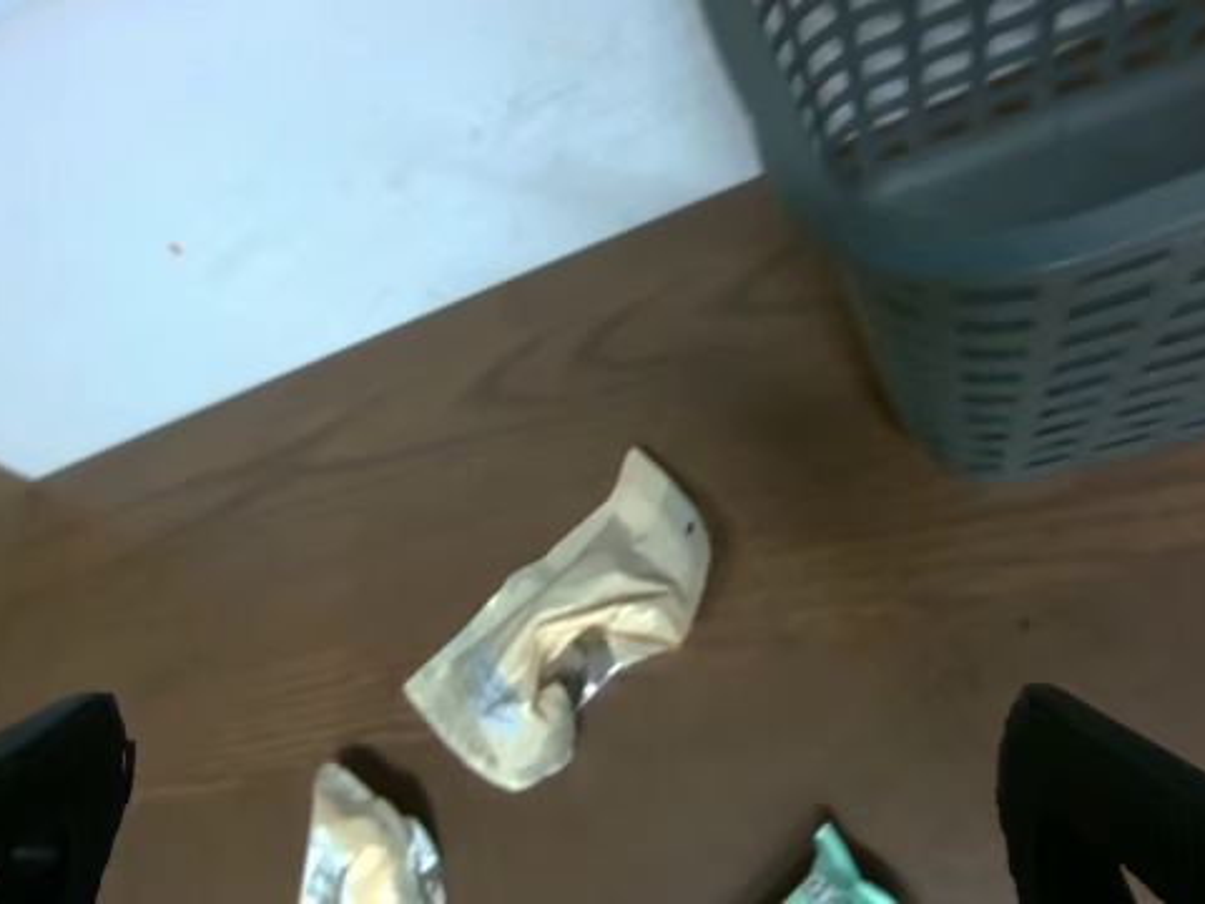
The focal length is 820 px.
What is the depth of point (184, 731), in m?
0.625
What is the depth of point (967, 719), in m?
0.416
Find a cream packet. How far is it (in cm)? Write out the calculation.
Position in the image: (593, 606)
Endpoints: (458, 751), (693, 508)
Size in the image = √((693 - 458)² + (751 - 508)²) = 338 px
Physical size ≈ 20.6 cm
Depth = focal length × physical size / size in the image = 820 × 20.6 / 338 = 50.0 cm
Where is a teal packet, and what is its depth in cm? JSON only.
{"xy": [839, 870], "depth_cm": 38.5}
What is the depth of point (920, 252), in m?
0.239
